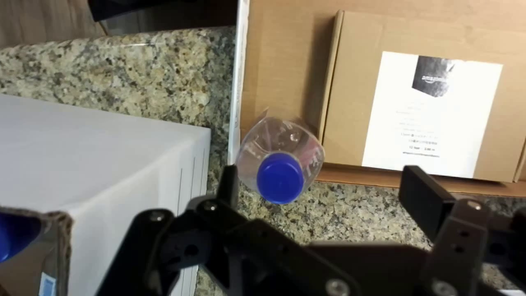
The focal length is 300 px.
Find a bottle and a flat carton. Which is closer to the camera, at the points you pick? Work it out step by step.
Bottle: at (280, 176), depth ≈ 18.9 cm
Flat carton: at (431, 119), depth ≈ 33.1 cm
Compare the depths: 18.9 < 33.1
Closer to the camera: bottle
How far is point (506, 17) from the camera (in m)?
0.332
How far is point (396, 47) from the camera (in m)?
0.316
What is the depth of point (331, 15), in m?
0.336
